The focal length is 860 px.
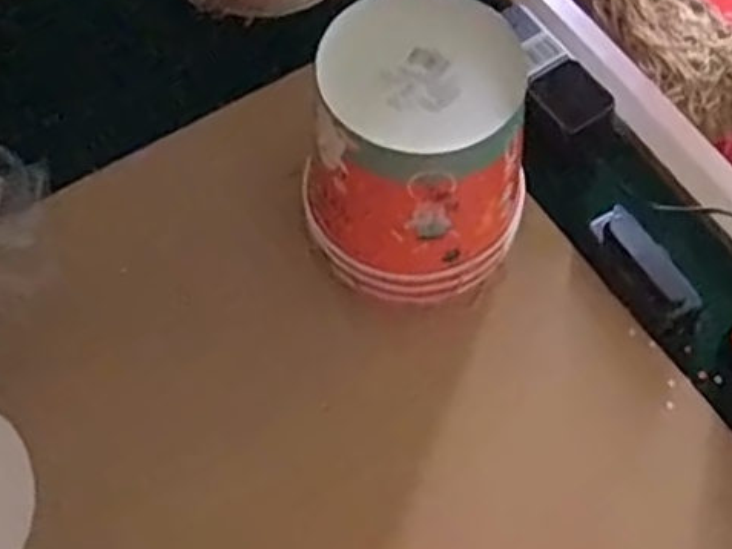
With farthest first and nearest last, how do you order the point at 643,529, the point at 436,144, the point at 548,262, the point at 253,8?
the point at 253,8, the point at 548,262, the point at 643,529, the point at 436,144

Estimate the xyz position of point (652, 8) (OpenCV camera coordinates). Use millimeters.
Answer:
(316, -294, 928)

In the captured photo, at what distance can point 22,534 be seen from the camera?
1.870 ft

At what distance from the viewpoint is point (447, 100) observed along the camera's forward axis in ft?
1.724

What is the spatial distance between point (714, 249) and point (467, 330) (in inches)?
8.19

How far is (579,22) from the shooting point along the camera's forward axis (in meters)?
0.769

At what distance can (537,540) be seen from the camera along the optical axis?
603 millimetres

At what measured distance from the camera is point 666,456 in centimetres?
59.1

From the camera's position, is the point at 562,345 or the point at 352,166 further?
the point at 562,345

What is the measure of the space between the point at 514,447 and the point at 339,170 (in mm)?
241

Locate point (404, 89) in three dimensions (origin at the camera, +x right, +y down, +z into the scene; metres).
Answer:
(0.024, -0.114, 0.530)

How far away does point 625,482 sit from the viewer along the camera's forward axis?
0.595 metres

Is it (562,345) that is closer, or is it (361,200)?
(361,200)

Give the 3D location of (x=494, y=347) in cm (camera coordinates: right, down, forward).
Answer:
(9.6, 5.4, 63.5)

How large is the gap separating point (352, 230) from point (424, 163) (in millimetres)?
96

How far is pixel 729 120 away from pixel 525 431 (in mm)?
485

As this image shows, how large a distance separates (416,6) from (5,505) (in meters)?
0.409

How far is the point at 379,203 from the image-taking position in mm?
547

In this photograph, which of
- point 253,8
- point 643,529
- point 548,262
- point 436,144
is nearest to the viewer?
point 436,144

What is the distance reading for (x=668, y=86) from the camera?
0.878 m

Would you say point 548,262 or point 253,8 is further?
point 253,8

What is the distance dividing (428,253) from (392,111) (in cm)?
11.0

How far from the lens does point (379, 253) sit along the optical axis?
59.2cm
